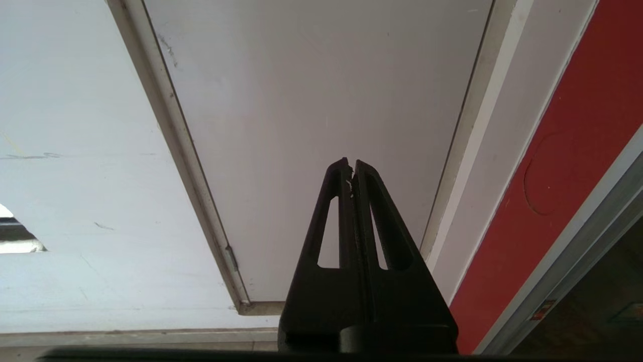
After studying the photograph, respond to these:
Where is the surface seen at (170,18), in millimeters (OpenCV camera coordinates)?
(-222, -242, 474)

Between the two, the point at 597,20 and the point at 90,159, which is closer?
the point at 597,20

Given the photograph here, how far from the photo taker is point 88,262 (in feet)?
2.77

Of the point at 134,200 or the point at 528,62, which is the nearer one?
the point at 528,62

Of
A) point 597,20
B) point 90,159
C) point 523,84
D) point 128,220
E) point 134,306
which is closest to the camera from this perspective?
point 597,20

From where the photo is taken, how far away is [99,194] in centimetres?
67.4

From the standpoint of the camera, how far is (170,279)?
0.90 meters

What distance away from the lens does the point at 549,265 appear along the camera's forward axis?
537 mm

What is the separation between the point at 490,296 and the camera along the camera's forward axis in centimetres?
73.0

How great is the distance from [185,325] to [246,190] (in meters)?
0.68

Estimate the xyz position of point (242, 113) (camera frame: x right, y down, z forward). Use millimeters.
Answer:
(-142, -127, 582)

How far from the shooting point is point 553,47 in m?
0.48

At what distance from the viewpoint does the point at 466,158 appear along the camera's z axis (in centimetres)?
64.3

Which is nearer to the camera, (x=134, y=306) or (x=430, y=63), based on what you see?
(x=430, y=63)

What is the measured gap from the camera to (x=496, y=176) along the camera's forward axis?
0.64 m

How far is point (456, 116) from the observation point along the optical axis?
59.7cm

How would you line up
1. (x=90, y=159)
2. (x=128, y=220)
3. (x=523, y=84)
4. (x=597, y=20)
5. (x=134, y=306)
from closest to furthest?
(x=597, y=20)
(x=523, y=84)
(x=90, y=159)
(x=128, y=220)
(x=134, y=306)

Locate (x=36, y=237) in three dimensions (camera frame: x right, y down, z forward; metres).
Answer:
(-0.688, 0.128, 0.781)

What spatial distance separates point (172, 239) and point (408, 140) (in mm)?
586

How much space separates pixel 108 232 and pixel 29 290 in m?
0.45

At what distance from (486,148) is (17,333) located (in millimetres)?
1596

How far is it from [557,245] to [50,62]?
833 mm

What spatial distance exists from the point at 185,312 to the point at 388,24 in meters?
1.00
